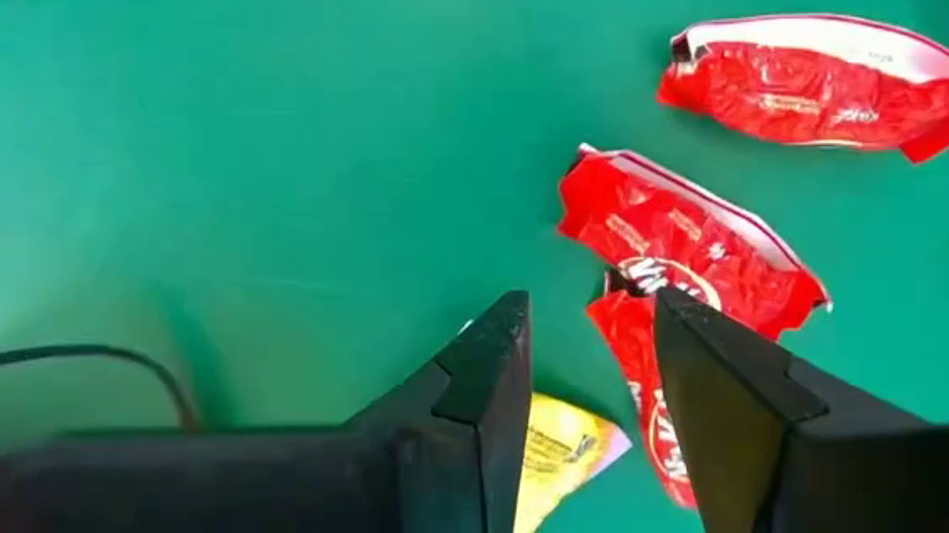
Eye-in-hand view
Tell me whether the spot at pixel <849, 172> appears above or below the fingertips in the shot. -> Above
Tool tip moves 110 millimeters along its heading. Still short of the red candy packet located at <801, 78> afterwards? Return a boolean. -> False
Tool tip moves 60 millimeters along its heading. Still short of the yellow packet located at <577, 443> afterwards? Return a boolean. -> False
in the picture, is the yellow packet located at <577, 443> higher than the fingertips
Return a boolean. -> False
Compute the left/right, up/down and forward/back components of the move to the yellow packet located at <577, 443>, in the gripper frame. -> Right by 2 millimeters, down by 70 millimeters and forward by 43 millimeters
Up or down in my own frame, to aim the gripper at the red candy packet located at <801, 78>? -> Up
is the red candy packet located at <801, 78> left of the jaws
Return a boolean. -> False
